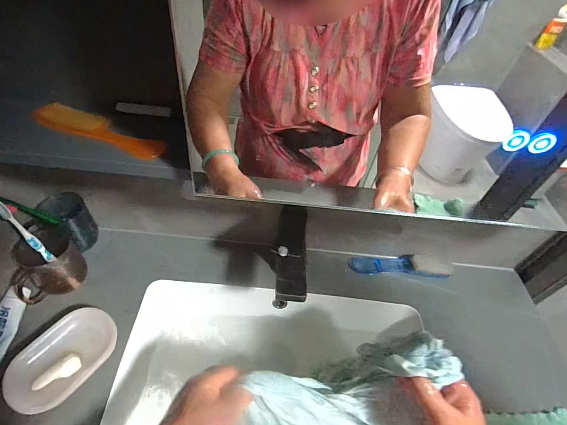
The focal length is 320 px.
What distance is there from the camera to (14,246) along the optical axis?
512 millimetres

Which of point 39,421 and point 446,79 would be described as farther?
point 446,79

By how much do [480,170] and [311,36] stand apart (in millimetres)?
1840

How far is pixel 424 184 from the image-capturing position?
7.449 feet

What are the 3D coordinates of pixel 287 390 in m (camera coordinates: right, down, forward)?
(0.003, 0.234, 0.415)

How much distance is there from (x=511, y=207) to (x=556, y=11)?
1652 millimetres

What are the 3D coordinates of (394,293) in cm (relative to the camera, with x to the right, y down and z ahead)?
(21.4, 16.1, 64.7)

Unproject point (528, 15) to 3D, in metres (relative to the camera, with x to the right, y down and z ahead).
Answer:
(1.278, -1.038, 1.863)

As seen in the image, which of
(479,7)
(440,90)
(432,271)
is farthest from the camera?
(440,90)

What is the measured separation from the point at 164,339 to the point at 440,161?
2109mm

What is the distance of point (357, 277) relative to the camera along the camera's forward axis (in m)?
0.65

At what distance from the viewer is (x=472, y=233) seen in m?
0.66

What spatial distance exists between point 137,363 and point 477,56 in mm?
2381

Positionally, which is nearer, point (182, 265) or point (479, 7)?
point (182, 265)

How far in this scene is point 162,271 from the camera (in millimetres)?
587

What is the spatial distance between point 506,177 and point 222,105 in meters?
0.65

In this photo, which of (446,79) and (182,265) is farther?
(446,79)

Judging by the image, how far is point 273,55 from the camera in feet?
2.10

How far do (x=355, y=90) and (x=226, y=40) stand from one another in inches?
10.90

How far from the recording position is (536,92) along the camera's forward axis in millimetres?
1998

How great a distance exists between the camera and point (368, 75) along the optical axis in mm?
662

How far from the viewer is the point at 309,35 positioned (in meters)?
0.63

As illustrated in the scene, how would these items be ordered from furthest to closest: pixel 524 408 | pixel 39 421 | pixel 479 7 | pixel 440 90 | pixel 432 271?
pixel 440 90, pixel 479 7, pixel 432 271, pixel 524 408, pixel 39 421
